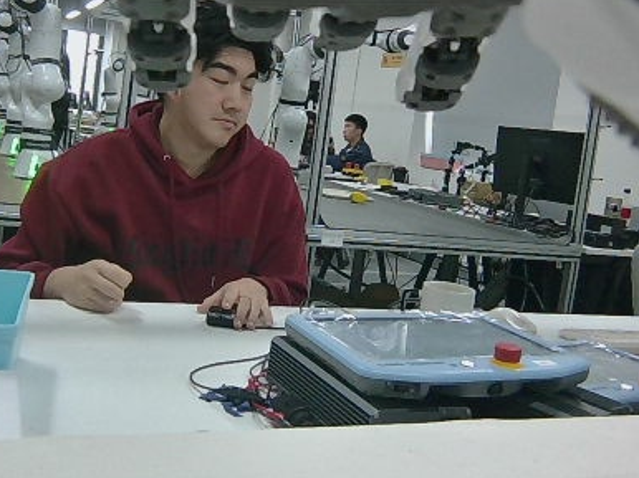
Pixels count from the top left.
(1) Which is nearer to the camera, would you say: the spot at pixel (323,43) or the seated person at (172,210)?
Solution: spot at pixel (323,43)
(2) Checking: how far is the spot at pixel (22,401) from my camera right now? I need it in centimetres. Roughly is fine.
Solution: 75
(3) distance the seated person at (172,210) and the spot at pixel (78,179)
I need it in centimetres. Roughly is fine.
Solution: 17
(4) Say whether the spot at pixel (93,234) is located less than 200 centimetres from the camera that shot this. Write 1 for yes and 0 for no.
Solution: 1
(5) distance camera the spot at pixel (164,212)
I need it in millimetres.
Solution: 1269
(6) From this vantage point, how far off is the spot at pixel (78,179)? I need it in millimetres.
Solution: 1274
